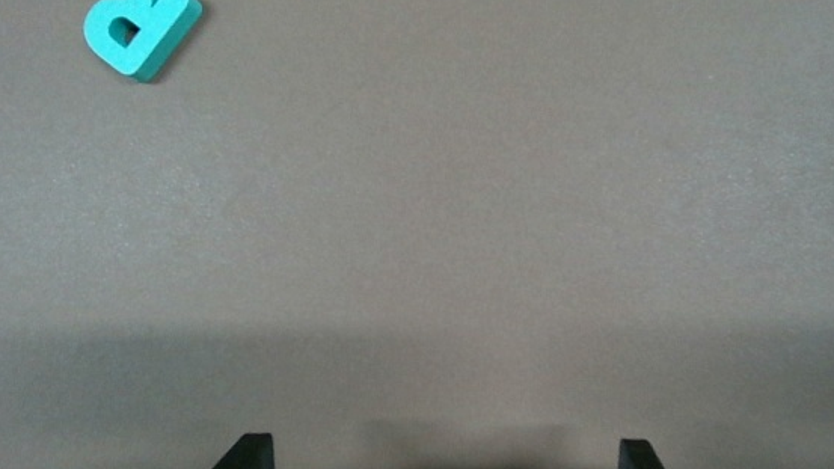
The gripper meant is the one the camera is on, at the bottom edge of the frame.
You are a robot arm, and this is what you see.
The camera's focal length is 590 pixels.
Input: How far off is the teal letter from the hand's fingertips?
Output: 167 millimetres.
